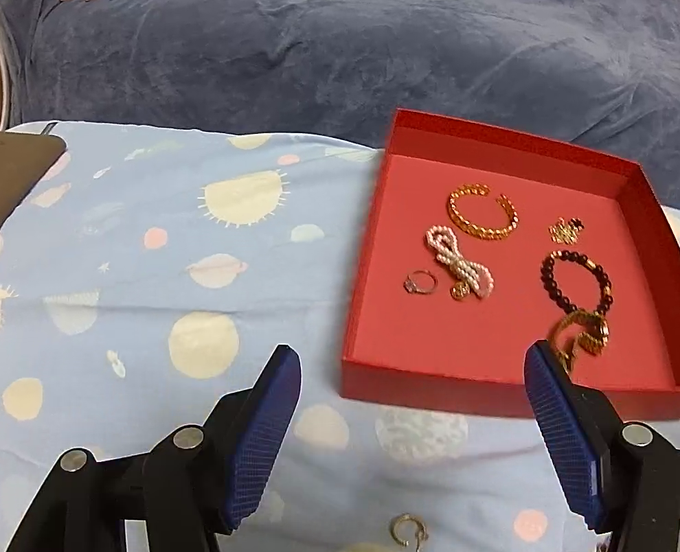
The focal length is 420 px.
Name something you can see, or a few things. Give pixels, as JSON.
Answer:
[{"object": "ring", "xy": [420, 283]}, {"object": "red tray", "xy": [517, 398]}, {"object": "pearl bracelet", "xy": [459, 259]}, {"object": "gold bangle", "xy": [481, 214]}]

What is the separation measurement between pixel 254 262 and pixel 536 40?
70.5cm

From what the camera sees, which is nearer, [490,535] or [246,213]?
[490,535]

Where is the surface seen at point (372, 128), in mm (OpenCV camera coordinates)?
(56, -275, 765)

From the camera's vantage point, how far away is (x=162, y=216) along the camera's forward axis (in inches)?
12.29

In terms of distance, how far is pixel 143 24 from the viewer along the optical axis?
2.291 ft

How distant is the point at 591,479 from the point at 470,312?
217 mm

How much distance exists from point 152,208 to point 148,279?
0.07 metres

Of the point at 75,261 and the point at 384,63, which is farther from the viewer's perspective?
the point at 384,63

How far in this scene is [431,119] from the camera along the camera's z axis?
34.1cm

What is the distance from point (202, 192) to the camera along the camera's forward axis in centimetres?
32.9

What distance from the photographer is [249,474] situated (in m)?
0.08

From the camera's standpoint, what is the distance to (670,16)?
0.75 metres

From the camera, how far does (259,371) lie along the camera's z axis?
0.24 m

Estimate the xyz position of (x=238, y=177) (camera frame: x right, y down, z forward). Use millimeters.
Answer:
(-86, -80, 340)

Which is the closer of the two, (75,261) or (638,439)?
(638,439)

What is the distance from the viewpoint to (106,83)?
77.3 centimetres

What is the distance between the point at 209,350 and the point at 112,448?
8.6cm
